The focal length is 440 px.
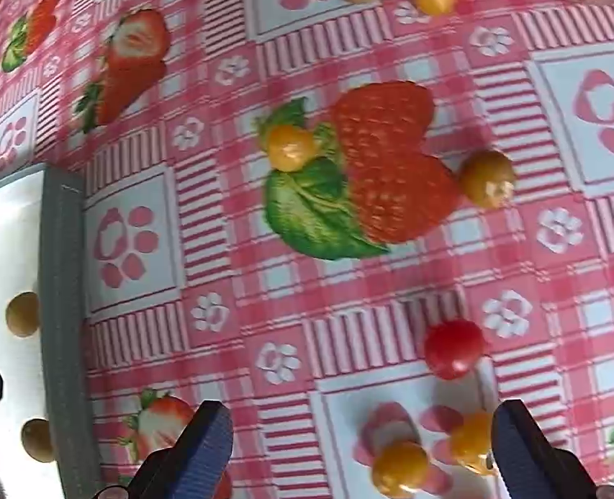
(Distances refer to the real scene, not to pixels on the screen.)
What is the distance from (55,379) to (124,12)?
0.790 feet

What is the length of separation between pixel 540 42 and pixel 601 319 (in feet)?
0.42

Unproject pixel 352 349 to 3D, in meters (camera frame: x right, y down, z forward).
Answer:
(0.018, 0.041, 0.178)

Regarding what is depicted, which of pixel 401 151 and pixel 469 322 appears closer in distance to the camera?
pixel 469 322

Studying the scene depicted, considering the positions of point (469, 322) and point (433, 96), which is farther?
point (433, 96)

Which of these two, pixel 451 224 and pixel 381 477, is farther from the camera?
pixel 451 224

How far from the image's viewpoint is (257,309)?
195 mm

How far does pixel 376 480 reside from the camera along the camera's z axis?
5.89 inches

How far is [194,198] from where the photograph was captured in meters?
0.21

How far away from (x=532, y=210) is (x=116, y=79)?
248 mm

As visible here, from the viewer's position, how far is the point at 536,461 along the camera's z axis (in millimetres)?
74

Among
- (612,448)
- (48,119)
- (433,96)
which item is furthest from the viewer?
(48,119)

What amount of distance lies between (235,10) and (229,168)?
0.10 metres

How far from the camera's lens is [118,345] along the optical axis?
21.8cm

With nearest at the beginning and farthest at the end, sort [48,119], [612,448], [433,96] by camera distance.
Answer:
[612,448], [433,96], [48,119]

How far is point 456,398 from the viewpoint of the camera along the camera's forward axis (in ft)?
0.53

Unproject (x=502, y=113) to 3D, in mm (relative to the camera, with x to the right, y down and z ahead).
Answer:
(82, -61, 172)

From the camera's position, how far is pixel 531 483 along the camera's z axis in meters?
0.07

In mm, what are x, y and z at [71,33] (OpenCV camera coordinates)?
(-191, -174, 287)

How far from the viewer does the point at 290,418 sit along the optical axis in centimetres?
18.2

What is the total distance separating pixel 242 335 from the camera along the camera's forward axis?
19.5 centimetres

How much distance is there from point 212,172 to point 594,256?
6.99 inches

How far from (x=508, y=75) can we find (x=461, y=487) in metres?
0.18
